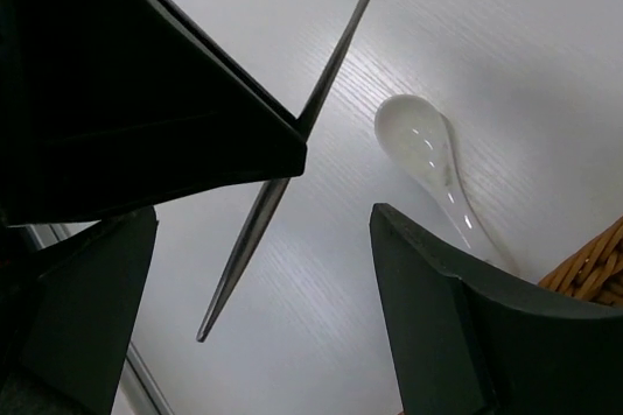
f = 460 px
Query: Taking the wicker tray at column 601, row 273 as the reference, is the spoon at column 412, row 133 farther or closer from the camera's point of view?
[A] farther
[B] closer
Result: [A]
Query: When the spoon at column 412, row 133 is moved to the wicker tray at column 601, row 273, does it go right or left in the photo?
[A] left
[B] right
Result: [B]
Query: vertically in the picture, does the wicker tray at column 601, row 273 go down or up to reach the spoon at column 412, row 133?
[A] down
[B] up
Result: [B]
